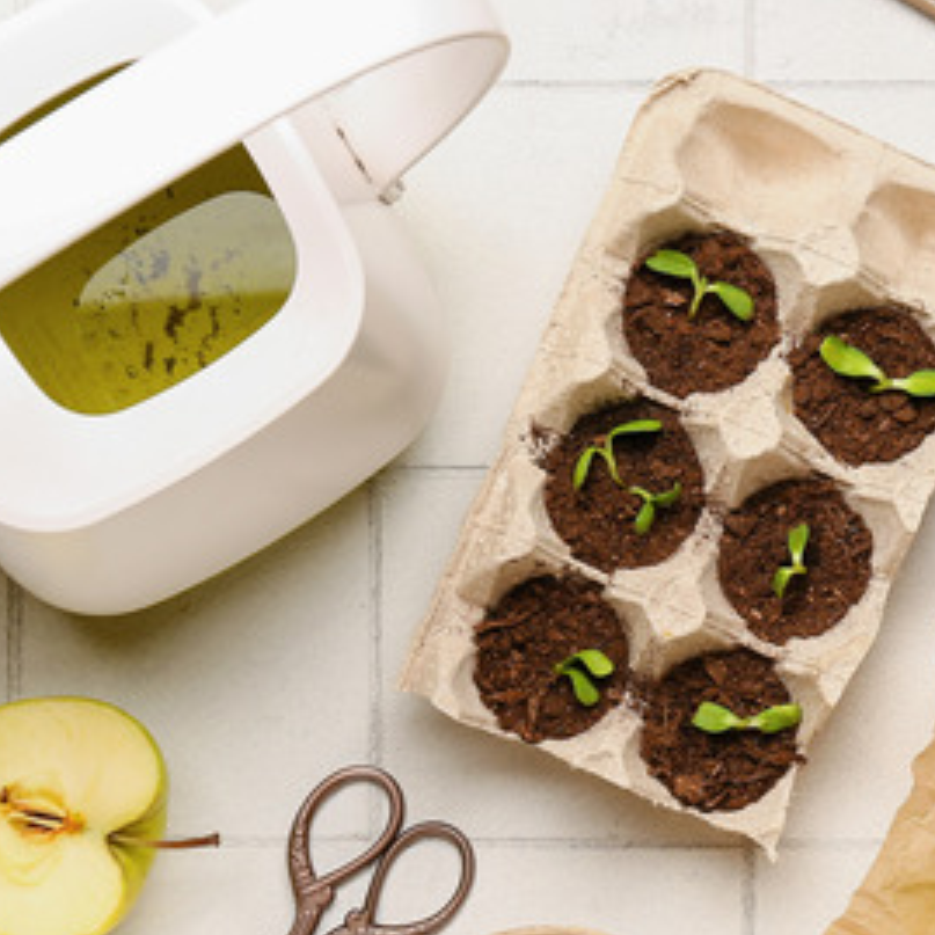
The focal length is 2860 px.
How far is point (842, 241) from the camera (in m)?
0.780
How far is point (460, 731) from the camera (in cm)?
80.8
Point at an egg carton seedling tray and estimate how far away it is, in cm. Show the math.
Position in the image: (742, 425)
Edges: (561, 759), (867, 140)
Span in the image = √((867 - 561)² + (759 - 140)²) = 691 px
Real span ≈ 18.8 cm
Distance from the camera = focal length × real span / span in the image = 2860 × 18.8 / 691 = 77.8 cm
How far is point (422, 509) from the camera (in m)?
0.810
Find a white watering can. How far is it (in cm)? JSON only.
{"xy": [85, 297], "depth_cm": 75.2}
